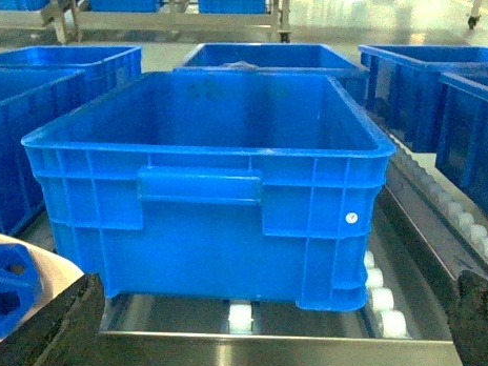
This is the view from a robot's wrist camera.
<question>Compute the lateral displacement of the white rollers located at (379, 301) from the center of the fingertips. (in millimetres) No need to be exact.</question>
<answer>right 136 mm</answer>
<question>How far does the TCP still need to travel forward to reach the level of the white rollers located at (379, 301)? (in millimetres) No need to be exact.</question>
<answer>241 mm</answer>
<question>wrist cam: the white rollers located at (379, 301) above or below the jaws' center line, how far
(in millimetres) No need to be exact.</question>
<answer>down 238 mm</answer>
